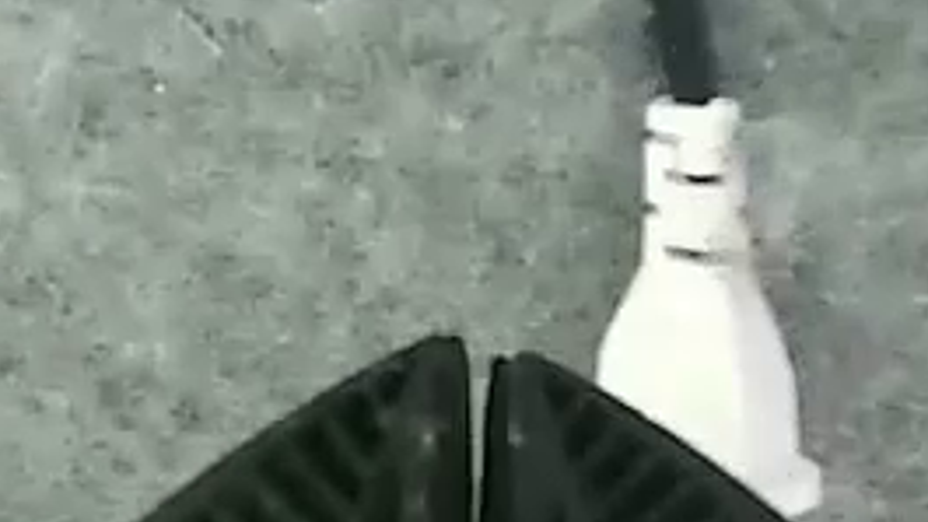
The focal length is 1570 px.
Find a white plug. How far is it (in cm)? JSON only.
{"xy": [691, 359], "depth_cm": 15.4}
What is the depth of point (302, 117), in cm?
15.2
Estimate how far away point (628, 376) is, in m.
0.157
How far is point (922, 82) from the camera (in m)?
0.153
